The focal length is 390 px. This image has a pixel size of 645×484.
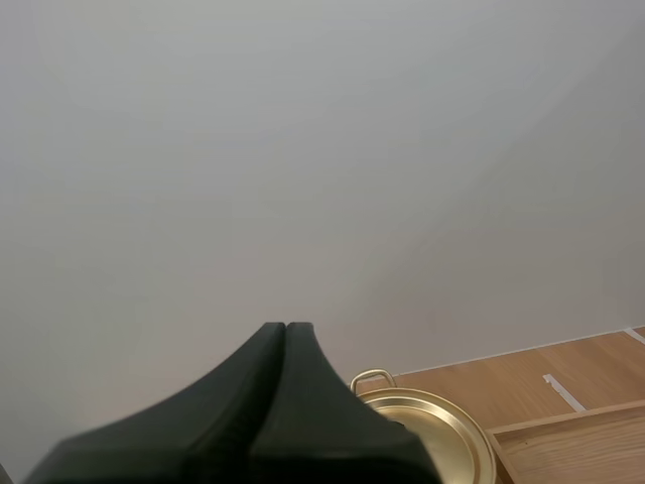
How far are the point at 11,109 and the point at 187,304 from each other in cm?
28.6

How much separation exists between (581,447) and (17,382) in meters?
0.693

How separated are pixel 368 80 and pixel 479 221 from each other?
0.227 metres

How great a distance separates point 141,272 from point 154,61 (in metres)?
0.248

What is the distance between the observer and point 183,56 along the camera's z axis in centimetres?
41.1

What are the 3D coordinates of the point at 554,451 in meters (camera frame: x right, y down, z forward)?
(0.235, 0.220, 0.405)

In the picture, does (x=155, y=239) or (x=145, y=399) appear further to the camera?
(x=145, y=399)

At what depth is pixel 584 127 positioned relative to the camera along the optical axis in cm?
47.9

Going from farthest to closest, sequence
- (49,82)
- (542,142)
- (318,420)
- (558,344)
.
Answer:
(558,344) > (542,142) > (49,82) > (318,420)

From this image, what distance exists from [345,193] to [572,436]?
368 mm

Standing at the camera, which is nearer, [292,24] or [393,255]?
[292,24]

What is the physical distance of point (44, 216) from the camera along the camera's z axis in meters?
0.451

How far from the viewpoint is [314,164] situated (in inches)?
18.25

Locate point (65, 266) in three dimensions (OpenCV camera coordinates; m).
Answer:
(-0.324, 0.031, 0.474)

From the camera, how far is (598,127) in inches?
18.93

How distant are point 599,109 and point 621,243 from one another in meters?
0.193

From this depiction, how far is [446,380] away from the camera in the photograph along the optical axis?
1.802 ft

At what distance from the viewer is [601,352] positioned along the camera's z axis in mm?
551

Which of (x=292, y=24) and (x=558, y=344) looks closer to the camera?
(x=292, y=24)

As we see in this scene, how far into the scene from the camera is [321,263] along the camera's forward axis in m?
0.507

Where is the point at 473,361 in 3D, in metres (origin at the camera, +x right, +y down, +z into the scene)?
(0.213, 0.179, 0.580)

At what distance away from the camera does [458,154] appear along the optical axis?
47.7cm

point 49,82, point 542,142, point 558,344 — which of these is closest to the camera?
point 49,82
